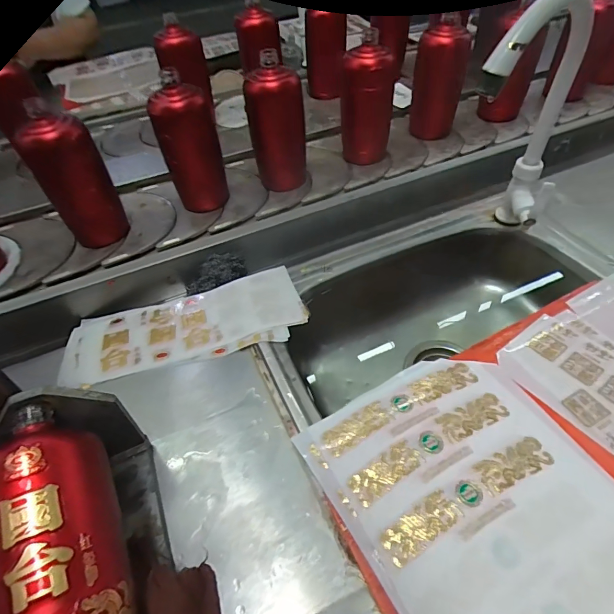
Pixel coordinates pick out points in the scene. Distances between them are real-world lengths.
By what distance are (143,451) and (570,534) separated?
373 millimetres

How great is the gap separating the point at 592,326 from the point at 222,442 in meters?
0.424

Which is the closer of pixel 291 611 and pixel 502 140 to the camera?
pixel 291 611

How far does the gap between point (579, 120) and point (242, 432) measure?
0.818 meters

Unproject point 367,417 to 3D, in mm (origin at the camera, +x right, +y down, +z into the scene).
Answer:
(60, 109, 400)

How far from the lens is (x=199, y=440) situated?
40.1cm

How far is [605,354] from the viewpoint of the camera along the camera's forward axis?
42.9 centimetres

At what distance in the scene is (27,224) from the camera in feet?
2.054

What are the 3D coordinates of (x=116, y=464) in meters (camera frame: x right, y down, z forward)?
(-0.174, 0.144, 0.370)

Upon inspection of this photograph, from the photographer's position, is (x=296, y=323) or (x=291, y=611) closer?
(x=291, y=611)

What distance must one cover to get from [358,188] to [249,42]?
1.233 feet

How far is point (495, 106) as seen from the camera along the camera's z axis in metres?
0.754

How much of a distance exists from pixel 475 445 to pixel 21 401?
0.377 m

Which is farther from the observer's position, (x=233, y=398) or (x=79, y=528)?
(x=233, y=398)

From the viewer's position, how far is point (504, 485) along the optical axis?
1.138ft

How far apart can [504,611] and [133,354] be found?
16.89 inches

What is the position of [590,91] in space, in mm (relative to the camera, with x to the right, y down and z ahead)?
(574, -436, 818)

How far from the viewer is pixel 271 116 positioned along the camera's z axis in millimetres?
580

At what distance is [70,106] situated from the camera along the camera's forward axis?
3.101 ft

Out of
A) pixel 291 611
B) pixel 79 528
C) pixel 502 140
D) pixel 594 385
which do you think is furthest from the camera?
pixel 502 140

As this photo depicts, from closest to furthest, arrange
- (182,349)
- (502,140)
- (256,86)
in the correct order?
(182,349), (256,86), (502,140)

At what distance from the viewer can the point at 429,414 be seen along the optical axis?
1.294 feet

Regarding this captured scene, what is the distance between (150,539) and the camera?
33.3 cm
